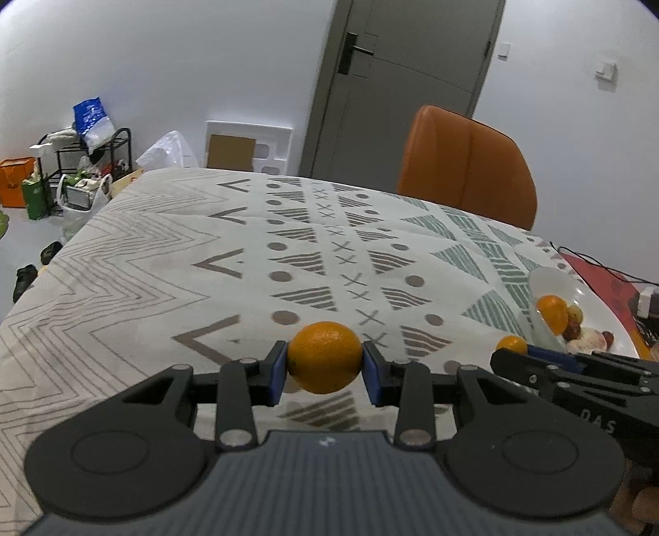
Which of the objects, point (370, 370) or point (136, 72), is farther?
point (136, 72)

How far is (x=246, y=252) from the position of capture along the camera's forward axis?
0.857 feet

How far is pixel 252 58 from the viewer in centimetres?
118.7

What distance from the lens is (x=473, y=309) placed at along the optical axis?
0.872 ft

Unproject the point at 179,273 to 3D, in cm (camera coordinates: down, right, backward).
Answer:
(-0.2, -11.7, -22.4)

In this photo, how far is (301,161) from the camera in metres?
1.546

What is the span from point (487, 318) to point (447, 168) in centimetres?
52.7

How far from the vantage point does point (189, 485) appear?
0.042 metres

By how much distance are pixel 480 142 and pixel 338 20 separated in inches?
40.31

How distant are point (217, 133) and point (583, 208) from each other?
64.96 inches

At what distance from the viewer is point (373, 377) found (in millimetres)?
110

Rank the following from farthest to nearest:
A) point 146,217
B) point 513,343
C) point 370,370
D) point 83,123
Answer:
point 83,123, point 146,217, point 513,343, point 370,370

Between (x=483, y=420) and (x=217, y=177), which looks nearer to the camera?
(x=483, y=420)

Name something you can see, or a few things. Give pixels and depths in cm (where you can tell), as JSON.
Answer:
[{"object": "small orange", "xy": [512, 344], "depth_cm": 17.6}, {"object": "black rack", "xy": [70, 165]}, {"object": "patterned tablecloth", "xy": [173, 256], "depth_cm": 24.0}, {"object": "grey door", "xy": [396, 83], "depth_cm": 131.6}]

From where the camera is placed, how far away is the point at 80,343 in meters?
0.149

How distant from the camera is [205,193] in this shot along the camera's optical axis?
0.338 meters

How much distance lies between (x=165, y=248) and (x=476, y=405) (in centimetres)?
26.0

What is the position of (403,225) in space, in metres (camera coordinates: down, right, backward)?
(-0.061, 0.095, -0.369)
